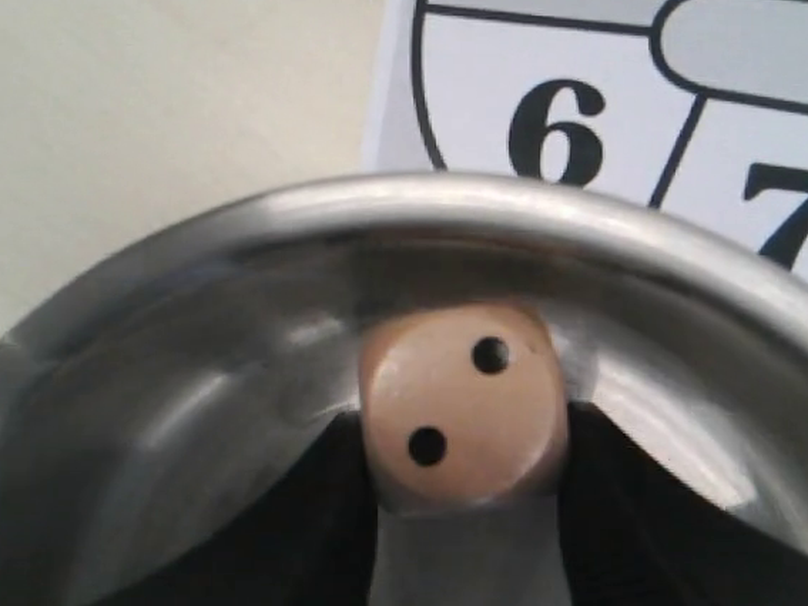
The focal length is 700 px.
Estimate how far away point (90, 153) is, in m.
0.152
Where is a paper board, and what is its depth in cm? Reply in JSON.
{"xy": [583, 69], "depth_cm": 14.4}
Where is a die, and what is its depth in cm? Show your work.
Pixel: (462, 407)
Edges: (360, 423), (565, 393)
Size in the image = √((565 − 360)² + (423 − 393)²) = 207 px
Physical size ≈ 3.1 cm
Distance = focal length × physical size / size in the image = 700 × 3.1 / 207 = 10.5 cm
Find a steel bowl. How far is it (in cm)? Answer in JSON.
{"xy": [456, 198], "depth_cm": 10.3}
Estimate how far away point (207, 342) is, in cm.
12.5
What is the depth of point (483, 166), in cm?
14.5
